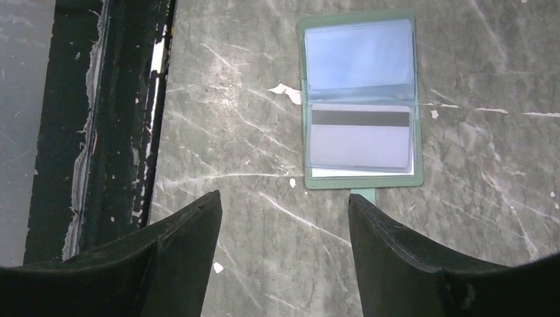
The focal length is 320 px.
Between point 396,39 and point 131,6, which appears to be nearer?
point 396,39

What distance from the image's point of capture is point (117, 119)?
321 mm

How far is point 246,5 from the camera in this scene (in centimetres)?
30.9

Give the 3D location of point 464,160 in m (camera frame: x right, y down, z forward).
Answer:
(0.164, 0.002, 0.275)

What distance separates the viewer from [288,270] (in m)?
0.292

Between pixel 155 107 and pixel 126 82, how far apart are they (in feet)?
0.131

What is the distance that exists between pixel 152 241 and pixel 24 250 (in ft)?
1.080

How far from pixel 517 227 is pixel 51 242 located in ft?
1.431

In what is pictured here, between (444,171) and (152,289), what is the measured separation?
0.266m

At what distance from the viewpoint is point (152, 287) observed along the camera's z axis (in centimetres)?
8.0

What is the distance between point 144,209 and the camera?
1.029 ft

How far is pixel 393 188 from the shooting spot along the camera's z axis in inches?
11.15

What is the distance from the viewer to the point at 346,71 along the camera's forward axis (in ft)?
0.916

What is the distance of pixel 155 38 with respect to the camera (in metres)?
0.320

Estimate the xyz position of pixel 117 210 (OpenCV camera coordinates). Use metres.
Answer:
(-0.158, 0.051, 0.316)

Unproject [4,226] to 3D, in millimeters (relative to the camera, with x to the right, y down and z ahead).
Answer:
(-276, 68, 329)

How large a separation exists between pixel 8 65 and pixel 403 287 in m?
0.424

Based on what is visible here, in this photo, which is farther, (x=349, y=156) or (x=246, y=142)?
(x=246, y=142)

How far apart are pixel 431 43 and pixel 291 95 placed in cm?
13.6

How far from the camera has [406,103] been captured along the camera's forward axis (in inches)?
10.86

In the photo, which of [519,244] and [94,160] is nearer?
[519,244]
